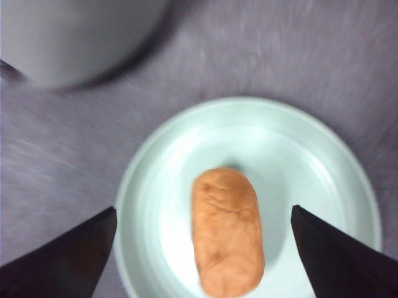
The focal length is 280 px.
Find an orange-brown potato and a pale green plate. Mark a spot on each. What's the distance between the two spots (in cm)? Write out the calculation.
Orange-brown potato: pixel (226, 231), depth ≈ 18.6 cm
Pale green plate: pixel (311, 154), depth ≈ 22.8 cm
Gap in the image plane ≈ 8.7 cm
Depth gap = 22.8 - 18.6 = 4.2 cm
Straight-line distance = √(gap in the image plane² + depth gap²) = √(8.7² + 4.2²) = 9.7 cm
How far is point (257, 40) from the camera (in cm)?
26.6
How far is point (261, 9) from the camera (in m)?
0.27
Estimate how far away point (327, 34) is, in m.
0.25
